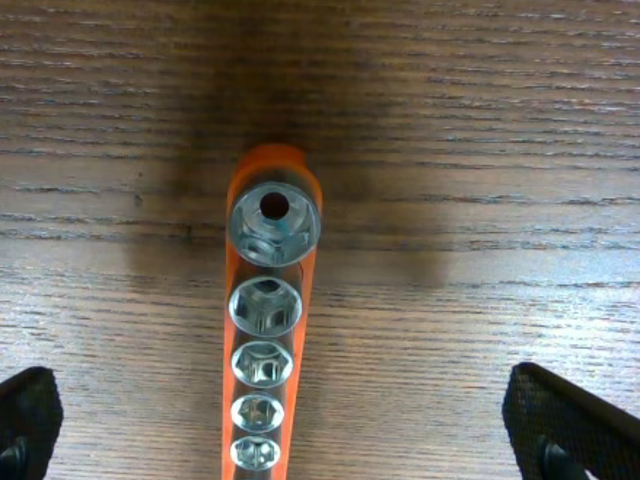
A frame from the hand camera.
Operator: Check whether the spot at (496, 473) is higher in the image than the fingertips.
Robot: No
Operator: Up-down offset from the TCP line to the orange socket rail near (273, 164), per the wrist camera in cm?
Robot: Up by 4.4 cm
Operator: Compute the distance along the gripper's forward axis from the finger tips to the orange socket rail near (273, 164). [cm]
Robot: 1.1 cm
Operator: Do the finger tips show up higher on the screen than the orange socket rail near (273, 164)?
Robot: No
